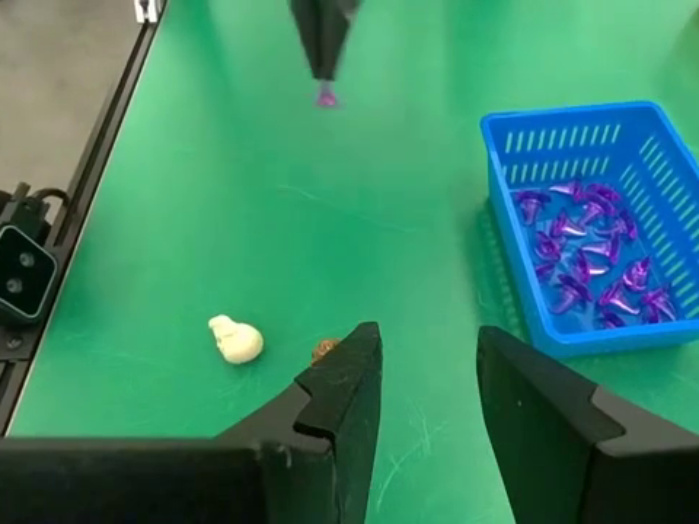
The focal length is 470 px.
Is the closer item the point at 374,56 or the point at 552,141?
the point at 552,141

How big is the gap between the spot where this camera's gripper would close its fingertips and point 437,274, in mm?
186

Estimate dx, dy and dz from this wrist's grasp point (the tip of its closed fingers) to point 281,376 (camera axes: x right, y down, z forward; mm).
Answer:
(-56, 44, 155)

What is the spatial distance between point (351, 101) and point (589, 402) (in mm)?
362

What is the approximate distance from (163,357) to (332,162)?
176 millimetres

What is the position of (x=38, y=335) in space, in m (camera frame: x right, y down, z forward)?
(-0.182, 0.043, 0.291)

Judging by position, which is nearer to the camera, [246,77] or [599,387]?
[599,387]

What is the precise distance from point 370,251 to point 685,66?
0.330m

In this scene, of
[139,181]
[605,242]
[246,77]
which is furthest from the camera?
[246,77]

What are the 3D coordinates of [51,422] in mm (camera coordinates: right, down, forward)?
(-156, 85, 259)

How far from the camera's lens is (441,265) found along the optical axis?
0.963ft

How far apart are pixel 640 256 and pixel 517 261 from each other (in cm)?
9.0

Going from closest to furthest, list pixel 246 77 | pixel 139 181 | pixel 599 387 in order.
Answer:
pixel 599 387 < pixel 139 181 < pixel 246 77

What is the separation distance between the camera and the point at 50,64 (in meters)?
2.051

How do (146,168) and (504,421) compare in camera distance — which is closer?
(504,421)

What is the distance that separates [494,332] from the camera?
0.098m

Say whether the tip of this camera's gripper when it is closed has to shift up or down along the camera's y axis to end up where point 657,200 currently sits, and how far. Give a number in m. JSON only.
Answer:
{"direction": "up", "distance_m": 0.057}

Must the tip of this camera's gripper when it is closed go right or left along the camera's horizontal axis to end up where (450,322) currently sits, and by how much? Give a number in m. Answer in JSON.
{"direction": "right", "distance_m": 0.040}

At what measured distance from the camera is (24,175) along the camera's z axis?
1.661 meters

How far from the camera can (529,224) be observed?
30.3 centimetres

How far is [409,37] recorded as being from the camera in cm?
43.8

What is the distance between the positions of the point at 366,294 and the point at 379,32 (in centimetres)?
28.8

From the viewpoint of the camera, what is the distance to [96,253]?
0.324m

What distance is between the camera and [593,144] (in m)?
0.302

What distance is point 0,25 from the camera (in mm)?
2253

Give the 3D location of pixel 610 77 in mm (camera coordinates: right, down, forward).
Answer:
(222, -157, 384)

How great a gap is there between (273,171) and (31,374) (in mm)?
194
